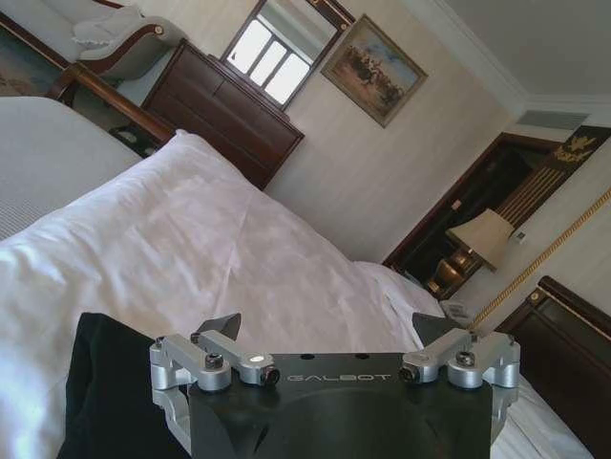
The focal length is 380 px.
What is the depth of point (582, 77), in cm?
274.0
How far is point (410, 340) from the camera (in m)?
1.354
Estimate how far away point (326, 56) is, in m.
3.261
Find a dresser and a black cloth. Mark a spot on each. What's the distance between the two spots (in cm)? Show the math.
Dresser: at (198, 96), depth ≈ 285.0 cm
Black cloth: at (115, 421), depth ≈ 37.2 cm
Offset across the image ≈ 139.6 cm
Depth offset = 285.0 - 37.2 = 247.8 cm
Straight-line distance = √(offset across the image² + depth offset²) = √(139.6² + 247.8²) = 284.4 cm
